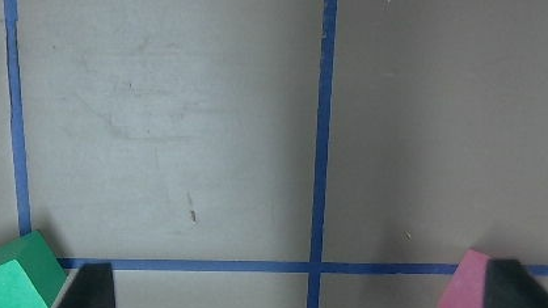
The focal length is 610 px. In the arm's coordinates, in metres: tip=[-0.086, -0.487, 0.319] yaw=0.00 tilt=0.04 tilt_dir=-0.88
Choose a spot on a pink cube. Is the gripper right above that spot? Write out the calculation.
Pink cube: pixel (468, 303)
Where the gripper would land: (268, 76)
Error right in the image ≈ 0.155 m
Error up in the image ≈ -0.178 m
Image right, in the arm's axes = (cos(yaw), sin(yaw)) = (cos(0.00), sin(0.00)) = (1.000, 0.000)
Image up, in the arm's axes = (-sin(yaw), cos(yaw)) = (0.000, 1.000)
Move = error right * image right + error up * image up = 0.155 * (1.000, 0.000) + (-0.178) * (0.000, 1.000) = (0.155, -0.178) m
Target = tip + move = (-0.086, -0.487) + (0.155, -0.178) = (0.069, -0.665) m
Distance to move = sqrt(0.155^2 + (-0.178)^2) = 0.236 m
Lined up (within 0.02 m)? 0.236 >= 0.02, so no
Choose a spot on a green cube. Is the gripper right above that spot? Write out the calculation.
Green cube: pixel (13, 281)
Where the gripper would land: (268, 76)
Error right in the image ≈ -0.193 m
Error up in the image ≈ -0.142 m
Image right, in the arm's axes = (cos(yaw), sin(yaw)) = (cos(0.00), sin(0.00)) = (1.000, 0.000)
Image up, in the arm's axes = (-sin(yaw), cos(yaw)) = (0.000, 1.000)
Move = error right * image right + error up * image up = -0.193 * (1.000, 0.000) + (-0.142) * (0.000, 1.000) = (-0.193, -0.142) m
Target = tip + move = (-0.086, -0.487) + (-0.193, -0.142) = (-0.279, -0.629) m
Distance to move = sqrt((-0.193)^2 + (-0.142)^2) = 0.240 m
Lined up (within 0.02 m)? 0.240 >= 0.02, so no
